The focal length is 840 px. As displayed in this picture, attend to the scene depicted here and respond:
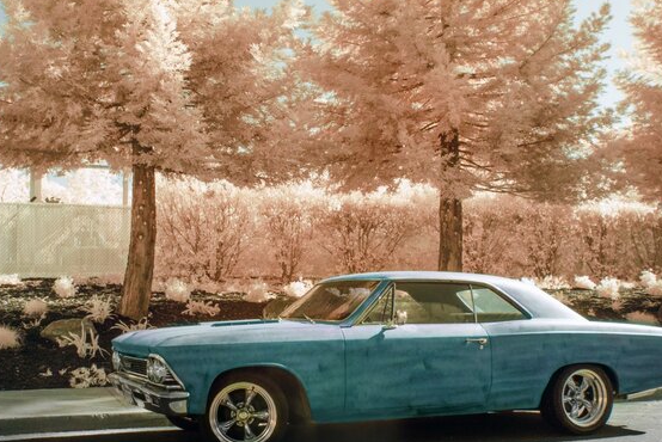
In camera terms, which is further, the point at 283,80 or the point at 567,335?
the point at 283,80

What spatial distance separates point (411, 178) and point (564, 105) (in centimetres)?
261

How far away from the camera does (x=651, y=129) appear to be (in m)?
16.0

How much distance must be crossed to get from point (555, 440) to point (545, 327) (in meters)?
0.96

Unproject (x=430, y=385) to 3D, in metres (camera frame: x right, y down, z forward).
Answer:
(0.82, 1.35, 6.90)

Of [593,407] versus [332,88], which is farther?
[332,88]

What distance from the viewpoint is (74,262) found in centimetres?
1989

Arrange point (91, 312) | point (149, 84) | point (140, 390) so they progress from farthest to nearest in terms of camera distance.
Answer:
point (91, 312) → point (149, 84) → point (140, 390)

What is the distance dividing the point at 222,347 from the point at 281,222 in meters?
13.7

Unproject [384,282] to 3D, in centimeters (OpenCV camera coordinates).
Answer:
(45, 52, 708)

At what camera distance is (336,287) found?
24.7ft

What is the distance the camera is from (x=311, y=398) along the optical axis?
6534 millimetres

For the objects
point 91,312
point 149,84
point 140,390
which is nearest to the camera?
point 140,390

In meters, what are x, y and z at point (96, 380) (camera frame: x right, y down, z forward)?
(-2.67, 1.81, 9.53)

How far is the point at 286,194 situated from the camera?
20.2 metres

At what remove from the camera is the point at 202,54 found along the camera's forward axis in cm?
1193

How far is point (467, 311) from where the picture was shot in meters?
7.31

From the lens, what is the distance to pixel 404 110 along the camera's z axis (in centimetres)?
1367

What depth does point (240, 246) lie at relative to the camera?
1961 cm

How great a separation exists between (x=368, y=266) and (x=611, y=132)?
6733mm

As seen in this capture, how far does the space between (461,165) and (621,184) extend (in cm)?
260

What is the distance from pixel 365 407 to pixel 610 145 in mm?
8380

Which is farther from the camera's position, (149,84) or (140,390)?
(149,84)
